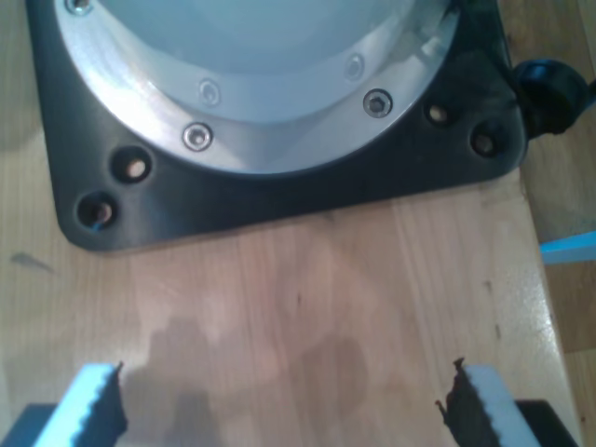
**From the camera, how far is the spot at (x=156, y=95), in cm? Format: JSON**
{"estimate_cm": 16.0}

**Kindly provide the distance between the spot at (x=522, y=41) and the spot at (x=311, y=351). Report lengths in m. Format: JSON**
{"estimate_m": 1.065}

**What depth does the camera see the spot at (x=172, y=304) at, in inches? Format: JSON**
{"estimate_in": 7.0}

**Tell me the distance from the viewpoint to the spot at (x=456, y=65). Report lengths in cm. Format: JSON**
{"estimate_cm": 16.5}

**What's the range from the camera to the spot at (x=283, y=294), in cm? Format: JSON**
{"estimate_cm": 17.9}

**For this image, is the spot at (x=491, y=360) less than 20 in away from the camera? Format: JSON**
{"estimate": true}

